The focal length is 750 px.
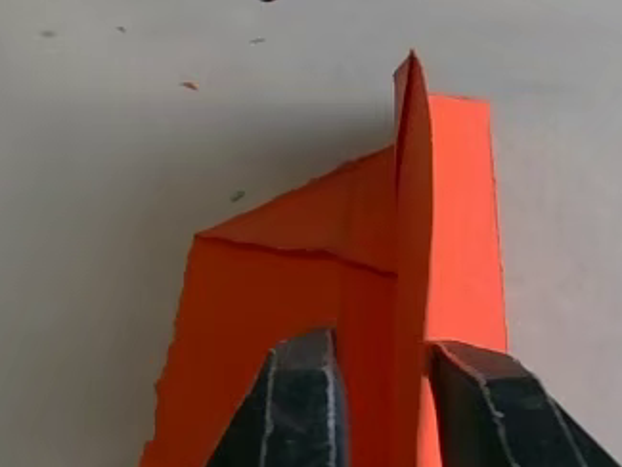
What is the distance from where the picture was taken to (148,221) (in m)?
0.174

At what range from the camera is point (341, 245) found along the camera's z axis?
0.160 m

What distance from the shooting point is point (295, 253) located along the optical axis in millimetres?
162

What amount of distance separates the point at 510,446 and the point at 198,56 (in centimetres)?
17.2

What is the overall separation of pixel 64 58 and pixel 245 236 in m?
0.081

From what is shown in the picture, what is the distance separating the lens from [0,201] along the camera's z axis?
17.0 centimetres

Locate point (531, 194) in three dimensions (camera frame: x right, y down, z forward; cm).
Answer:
(6.0, -1.1, 20.3)

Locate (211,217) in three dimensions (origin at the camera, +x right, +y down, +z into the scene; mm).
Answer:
(-23, -4, 179)

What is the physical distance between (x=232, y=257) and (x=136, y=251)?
2.2 cm

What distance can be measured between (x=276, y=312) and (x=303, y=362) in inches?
2.69

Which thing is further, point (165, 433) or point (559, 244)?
point (559, 244)

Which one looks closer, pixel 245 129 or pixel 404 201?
pixel 404 201

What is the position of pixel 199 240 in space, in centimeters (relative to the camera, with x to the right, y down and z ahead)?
(-2.4, 0.2, 16.3)

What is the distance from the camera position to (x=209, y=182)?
186 mm

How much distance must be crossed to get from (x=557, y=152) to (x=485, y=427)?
159 mm

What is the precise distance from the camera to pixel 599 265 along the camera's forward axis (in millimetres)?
193

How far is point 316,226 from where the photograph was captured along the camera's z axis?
0.167 m

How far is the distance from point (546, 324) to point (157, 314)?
90 millimetres

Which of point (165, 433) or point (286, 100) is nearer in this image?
point (165, 433)

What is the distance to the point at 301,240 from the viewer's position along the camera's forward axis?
0.540 feet

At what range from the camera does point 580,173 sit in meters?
0.213
